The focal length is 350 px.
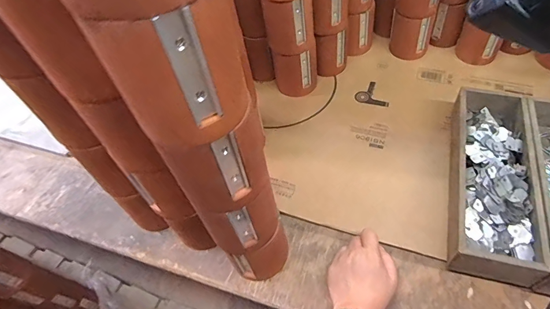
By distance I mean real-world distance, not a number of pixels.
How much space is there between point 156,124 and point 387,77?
1.755 ft

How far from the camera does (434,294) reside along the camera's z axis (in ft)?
1.46

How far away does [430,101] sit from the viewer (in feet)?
2.03

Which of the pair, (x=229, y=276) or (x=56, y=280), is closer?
(x=229, y=276)

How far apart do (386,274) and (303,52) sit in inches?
14.59

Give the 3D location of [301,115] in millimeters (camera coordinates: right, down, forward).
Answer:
(49, -72, 626)

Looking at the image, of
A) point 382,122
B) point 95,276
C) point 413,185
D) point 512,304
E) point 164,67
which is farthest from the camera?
point 95,276

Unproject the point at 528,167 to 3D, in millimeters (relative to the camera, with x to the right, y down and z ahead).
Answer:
(348, 19, 443)

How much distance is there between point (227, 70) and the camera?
228mm

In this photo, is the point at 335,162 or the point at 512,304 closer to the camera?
the point at 512,304

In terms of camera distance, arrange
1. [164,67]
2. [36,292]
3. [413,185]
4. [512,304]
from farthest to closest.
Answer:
[36,292]
[413,185]
[512,304]
[164,67]

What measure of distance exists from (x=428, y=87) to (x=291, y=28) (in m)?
0.29

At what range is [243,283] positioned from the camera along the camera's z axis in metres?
0.49

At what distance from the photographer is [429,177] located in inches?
20.77

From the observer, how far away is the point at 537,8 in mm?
199

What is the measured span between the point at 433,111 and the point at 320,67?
0.23 m

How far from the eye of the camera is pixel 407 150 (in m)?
0.57

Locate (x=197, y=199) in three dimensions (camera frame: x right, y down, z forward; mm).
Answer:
(-68, 39, 328)

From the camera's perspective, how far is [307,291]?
471 millimetres

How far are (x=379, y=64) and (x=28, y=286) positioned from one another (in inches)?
34.30

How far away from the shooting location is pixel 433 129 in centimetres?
58.8

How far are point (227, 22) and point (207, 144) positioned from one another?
85 millimetres

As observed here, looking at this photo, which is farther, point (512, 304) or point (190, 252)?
point (190, 252)
